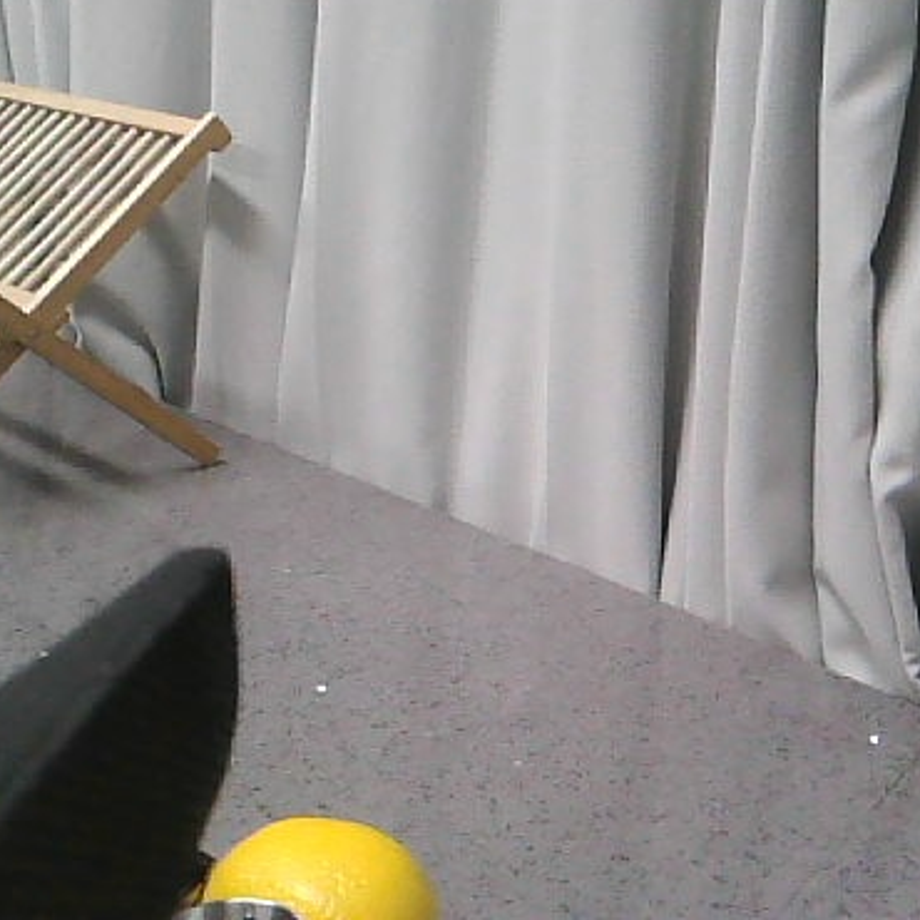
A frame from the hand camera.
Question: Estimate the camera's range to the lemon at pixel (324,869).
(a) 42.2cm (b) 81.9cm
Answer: a

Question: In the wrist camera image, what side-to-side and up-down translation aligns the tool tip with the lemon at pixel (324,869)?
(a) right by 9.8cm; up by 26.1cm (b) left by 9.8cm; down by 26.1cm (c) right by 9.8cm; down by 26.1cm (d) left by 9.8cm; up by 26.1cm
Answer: b

